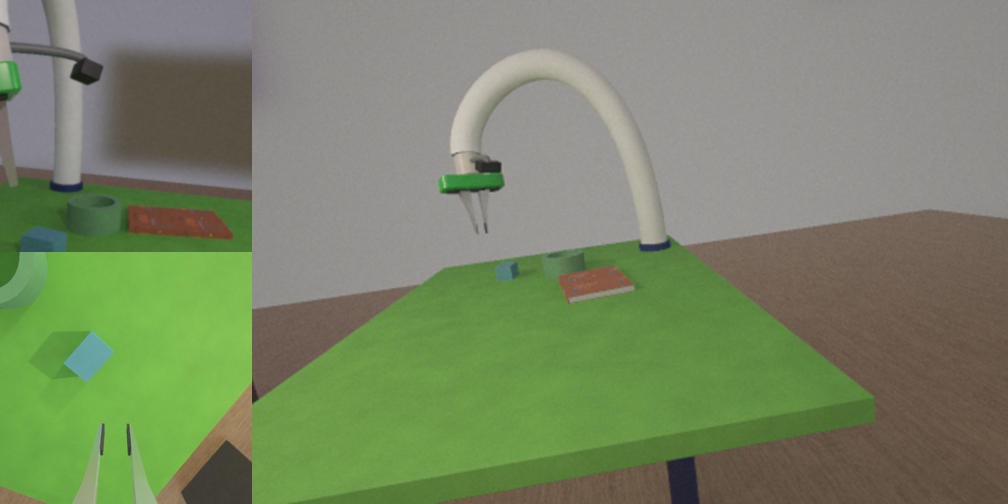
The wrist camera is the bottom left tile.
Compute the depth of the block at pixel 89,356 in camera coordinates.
Roughly 22.4 centimetres from the viewpoint.

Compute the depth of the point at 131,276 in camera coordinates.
Roughly 23.7 centimetres from the viewpoint.

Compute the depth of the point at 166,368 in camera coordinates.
Roughly 28.0 centimetres from the viewpoint.

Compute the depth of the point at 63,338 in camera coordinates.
Roughly 24.7 centimetres from the viewpoint.

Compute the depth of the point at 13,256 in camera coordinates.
Roughly 21.3 centimetres from the viewpoint.

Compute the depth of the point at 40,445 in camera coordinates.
Roughly 28.7 centimetres from the viewpoint.

